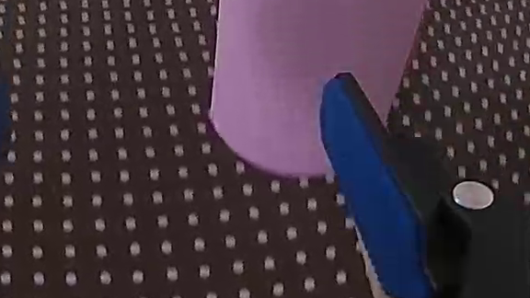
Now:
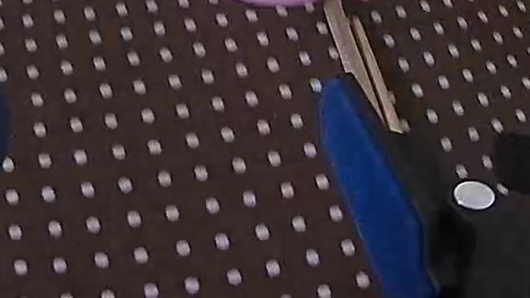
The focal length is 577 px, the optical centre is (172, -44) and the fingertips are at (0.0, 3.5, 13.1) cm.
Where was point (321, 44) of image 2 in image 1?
[338, 214]
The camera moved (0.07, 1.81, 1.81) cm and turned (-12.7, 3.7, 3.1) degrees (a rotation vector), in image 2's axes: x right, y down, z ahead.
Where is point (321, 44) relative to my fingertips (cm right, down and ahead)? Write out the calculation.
Match in image 1: (338, 214)
Lens distortion: too large to triangulate
Depth ≈ 21.1 cm
Right of the camera ≈ 5.6 cm
Down from the camera ≈ 3.3 cm
From the fingertips = (right, down, depth) − fingertips = (5.6, 3.3, 21.1) − (0.0, 3.5, 13.1) = (5.6, -0.2, 8.0) cm
Between the fingers? no
